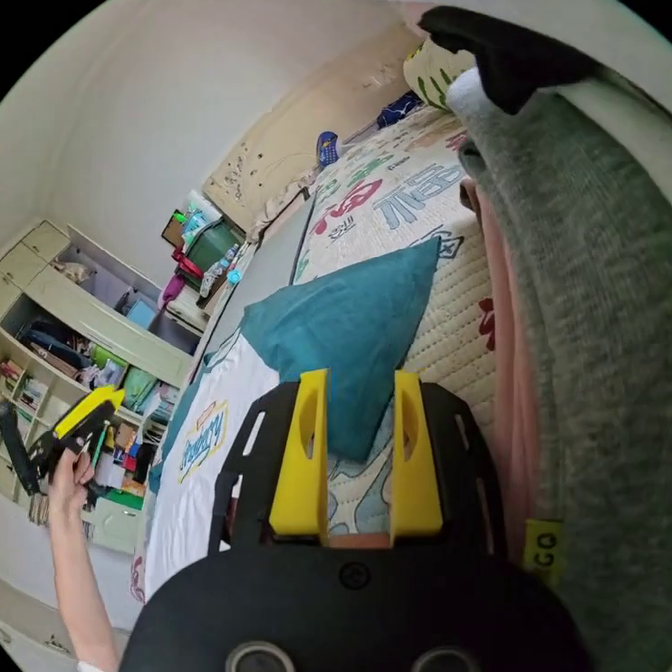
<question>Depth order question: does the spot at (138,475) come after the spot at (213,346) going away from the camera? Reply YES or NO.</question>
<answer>YES</answer>
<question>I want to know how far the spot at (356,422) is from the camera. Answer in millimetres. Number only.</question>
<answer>231</answer>
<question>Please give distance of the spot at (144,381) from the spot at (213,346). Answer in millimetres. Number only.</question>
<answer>2756</answer>
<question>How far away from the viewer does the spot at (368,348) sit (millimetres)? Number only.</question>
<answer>273</answer>
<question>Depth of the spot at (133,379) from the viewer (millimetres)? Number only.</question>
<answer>2666</answer>
